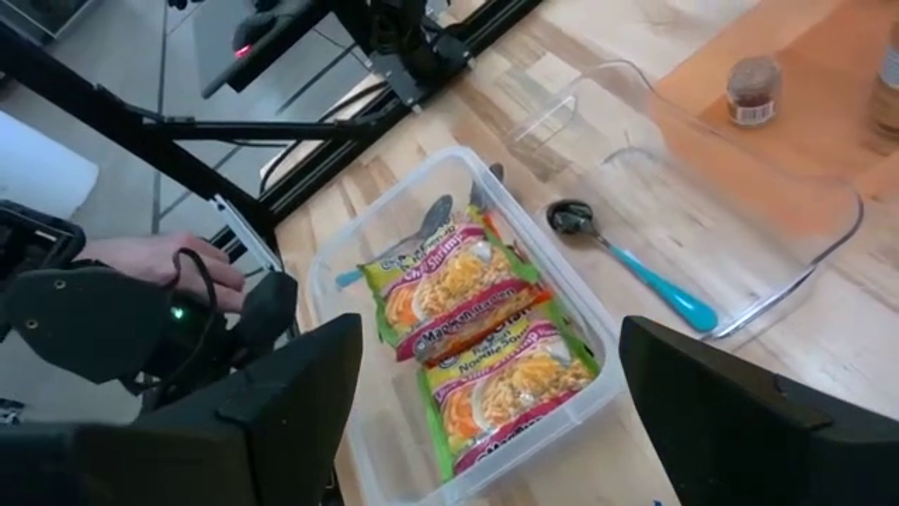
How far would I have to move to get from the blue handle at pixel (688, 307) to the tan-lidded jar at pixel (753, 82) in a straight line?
~20.7 centimetres

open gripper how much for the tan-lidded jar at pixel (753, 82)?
~4.6 centimetres

